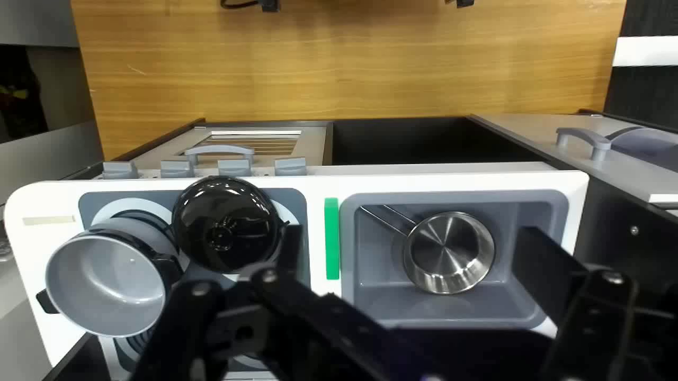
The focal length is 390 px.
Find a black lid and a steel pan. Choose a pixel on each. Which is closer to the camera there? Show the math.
Black lid: pixel (228, 225), depth ≈ 43.4 cm
Steel pan: pixel (449, 253), depth ≈ 53.1 cm
Depths: 43.4 < 53.1
Answer: black lid
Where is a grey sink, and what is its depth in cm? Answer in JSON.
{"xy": [556, 203], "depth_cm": 43.4}
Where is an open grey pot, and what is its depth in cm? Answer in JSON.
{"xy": [108, 288], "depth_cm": 47.2}
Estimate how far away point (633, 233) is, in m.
0.367
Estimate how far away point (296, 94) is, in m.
0.900
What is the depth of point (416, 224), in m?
0.512
